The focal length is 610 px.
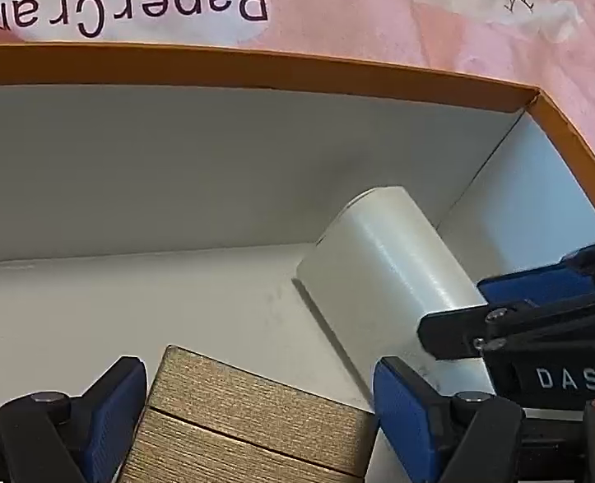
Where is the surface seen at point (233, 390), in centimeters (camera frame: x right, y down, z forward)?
(-1.5, 3.4, 14.0)

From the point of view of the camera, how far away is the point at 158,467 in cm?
12.9

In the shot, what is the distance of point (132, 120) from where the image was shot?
19.9cm

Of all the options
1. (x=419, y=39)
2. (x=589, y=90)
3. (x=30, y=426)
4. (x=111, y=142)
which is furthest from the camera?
(x=589, y=90)

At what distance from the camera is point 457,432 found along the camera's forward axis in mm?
102

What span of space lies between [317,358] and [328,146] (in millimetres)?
94

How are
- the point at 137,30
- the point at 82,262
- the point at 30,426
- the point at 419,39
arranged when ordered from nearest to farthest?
the point at 30,426
the point at 82,262
the point at 137,30
the point at 419,39

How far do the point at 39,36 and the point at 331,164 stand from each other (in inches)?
6.43

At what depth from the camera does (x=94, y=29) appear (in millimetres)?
295

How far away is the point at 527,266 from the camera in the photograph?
0.942 feet

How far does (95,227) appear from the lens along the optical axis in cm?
24.0

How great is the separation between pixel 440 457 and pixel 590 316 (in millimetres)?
82

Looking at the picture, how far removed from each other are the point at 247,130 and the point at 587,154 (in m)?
0.15

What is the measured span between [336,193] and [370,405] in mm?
97

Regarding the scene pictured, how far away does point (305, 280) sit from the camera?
0.28m

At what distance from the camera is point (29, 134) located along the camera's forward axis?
18.6 centimetres

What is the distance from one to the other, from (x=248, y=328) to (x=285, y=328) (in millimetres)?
18

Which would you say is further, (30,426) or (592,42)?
(592,42)

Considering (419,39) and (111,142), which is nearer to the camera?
(111,142)

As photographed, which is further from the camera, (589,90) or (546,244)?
(589,90)

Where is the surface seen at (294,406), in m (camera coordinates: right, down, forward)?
(-0.001, 0.038, 0.140)

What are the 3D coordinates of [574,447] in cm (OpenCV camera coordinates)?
(4.5, 3.4, 9.0)

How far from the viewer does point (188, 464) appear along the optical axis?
0.429 feet
